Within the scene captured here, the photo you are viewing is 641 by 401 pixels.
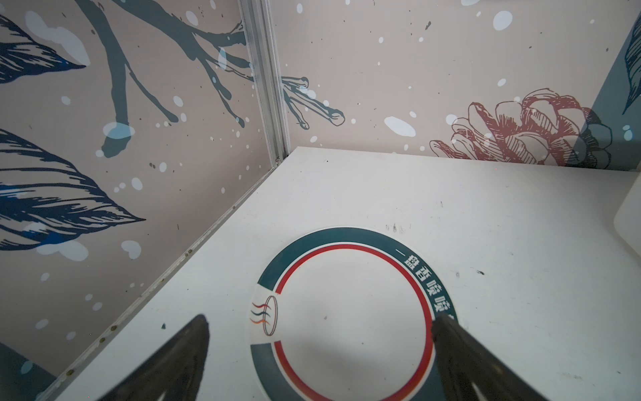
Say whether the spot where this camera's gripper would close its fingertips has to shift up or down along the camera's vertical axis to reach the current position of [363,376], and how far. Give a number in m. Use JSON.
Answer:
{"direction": "down", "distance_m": 0.076}

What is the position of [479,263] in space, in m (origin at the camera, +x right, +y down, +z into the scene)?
(0.172, 0.068, 0.241)

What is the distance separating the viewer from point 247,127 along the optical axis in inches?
17.98

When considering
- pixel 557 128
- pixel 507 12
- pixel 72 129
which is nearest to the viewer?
pixel 72 129

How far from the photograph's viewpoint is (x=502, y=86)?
0.371m

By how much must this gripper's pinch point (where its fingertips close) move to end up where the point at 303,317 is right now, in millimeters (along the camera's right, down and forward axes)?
(-14, 56, 117)

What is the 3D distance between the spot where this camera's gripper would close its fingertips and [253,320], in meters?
0.129

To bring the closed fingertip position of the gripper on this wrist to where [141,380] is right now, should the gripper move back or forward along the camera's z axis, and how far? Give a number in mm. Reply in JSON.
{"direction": "back", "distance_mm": 32}

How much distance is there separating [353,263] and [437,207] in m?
0.155

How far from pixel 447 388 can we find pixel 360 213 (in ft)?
0.798

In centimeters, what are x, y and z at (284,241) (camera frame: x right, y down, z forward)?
(-4.4, 5.5, 29.1)

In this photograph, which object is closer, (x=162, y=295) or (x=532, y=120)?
(x=162, y=295)

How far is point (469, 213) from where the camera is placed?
0.304m

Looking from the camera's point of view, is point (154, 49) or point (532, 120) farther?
point (532, 120)

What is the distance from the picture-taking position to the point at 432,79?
39.7 centimetres

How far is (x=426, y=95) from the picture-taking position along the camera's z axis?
41.2 centimetres

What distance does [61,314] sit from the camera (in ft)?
0.739

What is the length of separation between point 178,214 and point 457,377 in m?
0.365

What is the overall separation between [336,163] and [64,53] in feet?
1.206

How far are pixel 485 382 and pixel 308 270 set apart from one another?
19.5 cm

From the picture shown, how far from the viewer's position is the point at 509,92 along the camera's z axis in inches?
14.63

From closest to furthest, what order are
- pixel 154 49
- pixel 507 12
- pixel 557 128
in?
pixel 154 49
pixel 507 12
pixel 557 128

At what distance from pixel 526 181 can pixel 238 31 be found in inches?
21.06

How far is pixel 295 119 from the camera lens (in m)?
0.516

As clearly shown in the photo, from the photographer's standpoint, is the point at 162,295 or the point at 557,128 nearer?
the point at 162,295

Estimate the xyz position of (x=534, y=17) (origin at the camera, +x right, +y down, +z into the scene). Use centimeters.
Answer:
(31.0, -23.9, 32.3)

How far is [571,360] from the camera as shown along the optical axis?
0.168 m
